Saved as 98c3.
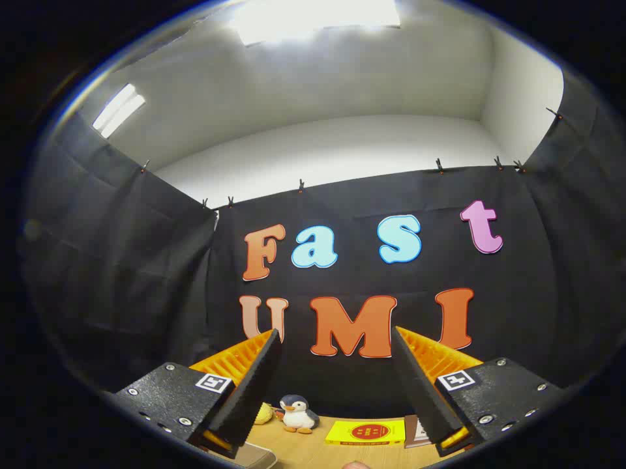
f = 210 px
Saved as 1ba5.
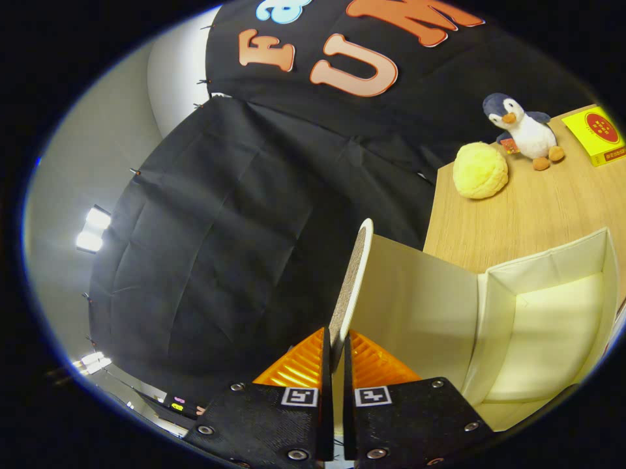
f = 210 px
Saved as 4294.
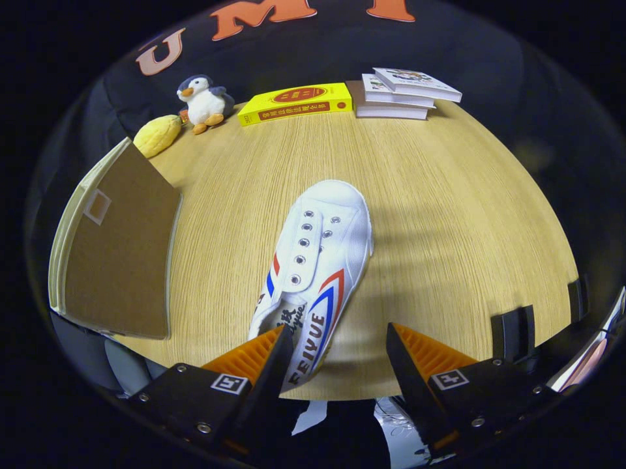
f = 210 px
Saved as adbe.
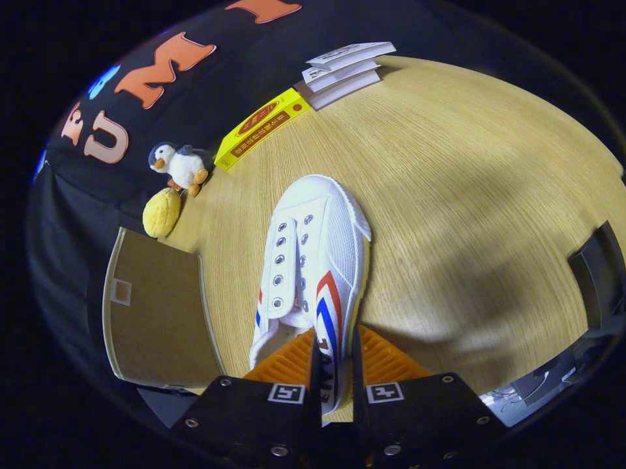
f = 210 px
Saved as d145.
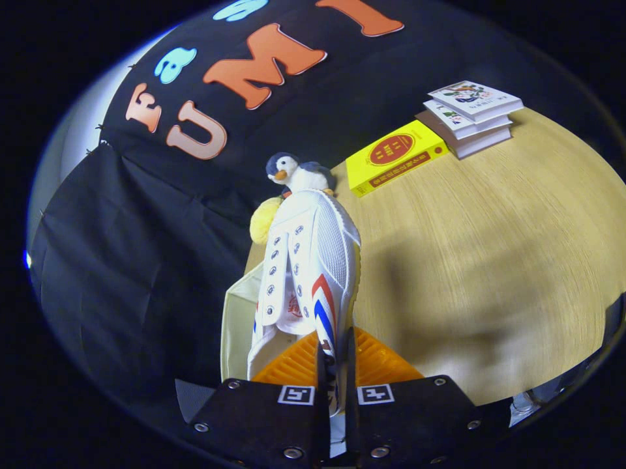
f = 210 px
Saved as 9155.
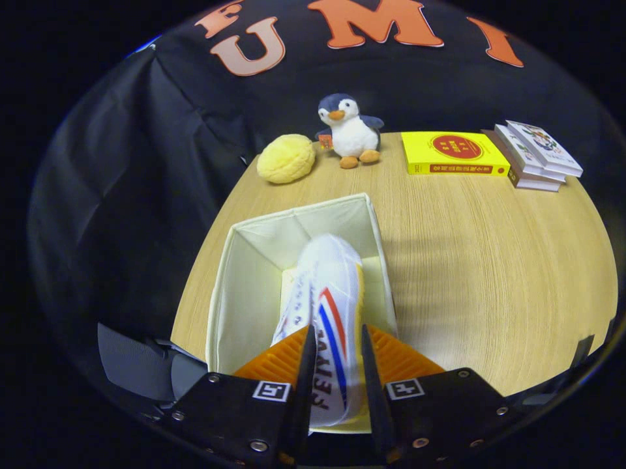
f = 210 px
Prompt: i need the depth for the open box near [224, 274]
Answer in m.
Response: ~0.24m

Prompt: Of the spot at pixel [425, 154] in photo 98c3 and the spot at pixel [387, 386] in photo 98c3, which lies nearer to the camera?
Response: The spot at pixel [387, 386] in photo 98c3

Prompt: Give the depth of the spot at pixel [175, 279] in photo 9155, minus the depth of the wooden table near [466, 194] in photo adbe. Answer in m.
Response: 0.69m

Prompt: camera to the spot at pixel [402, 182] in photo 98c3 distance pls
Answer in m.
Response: ~0.99m

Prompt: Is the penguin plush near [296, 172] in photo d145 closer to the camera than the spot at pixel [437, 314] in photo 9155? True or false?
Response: False

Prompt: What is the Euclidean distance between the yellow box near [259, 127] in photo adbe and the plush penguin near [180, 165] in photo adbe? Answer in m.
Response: ~0.28m

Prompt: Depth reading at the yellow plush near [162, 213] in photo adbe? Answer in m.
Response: ~0.54m

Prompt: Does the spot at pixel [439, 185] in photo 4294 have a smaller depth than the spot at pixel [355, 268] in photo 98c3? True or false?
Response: True

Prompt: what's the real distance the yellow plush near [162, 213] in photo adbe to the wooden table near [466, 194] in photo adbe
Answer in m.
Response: ~0.71m

